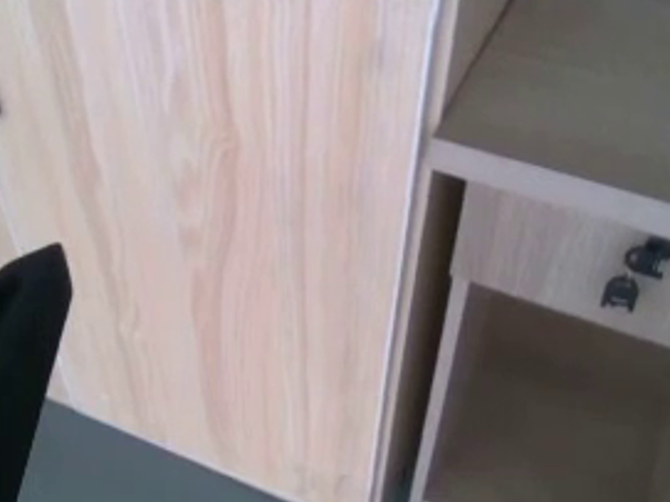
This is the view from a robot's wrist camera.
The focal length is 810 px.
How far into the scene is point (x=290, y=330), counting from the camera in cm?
80 cm

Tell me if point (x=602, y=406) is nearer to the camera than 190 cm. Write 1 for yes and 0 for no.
1

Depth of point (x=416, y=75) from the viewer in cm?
55 cm

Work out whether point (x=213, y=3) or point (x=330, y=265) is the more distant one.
point (x=330, y=265)

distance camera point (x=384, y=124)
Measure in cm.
59 cm

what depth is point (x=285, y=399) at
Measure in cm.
89 cm

